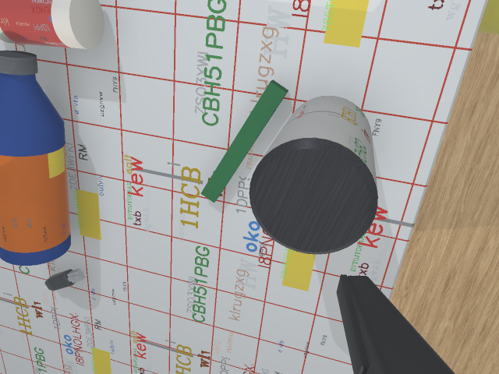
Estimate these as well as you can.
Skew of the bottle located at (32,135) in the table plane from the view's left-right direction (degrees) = 81
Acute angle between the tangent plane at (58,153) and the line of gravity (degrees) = 3
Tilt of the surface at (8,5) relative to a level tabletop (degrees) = 22
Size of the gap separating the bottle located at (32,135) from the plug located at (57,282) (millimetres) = 41
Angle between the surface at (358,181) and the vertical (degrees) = 89
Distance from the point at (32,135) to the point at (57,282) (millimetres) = 195
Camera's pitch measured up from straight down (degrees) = 28
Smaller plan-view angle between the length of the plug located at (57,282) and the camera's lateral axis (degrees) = 26
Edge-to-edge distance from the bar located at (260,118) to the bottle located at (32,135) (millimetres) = 128
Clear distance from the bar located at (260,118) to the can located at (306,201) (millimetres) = 13
